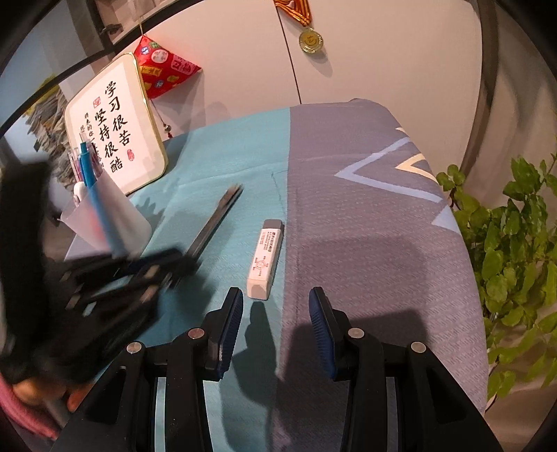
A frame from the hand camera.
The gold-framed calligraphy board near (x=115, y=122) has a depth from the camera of 234 millimetres.
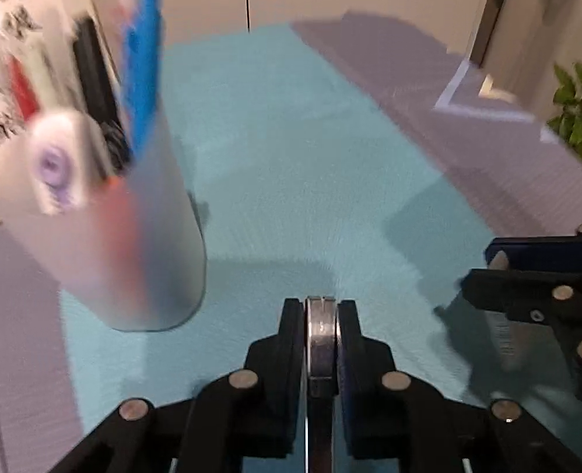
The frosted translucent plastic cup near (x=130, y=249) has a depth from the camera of 111 millimetres.
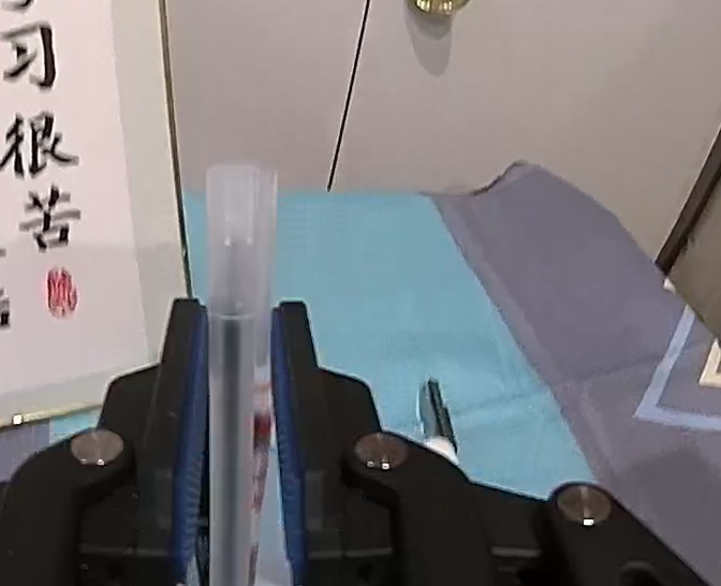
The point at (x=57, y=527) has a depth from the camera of 63 millimetres.
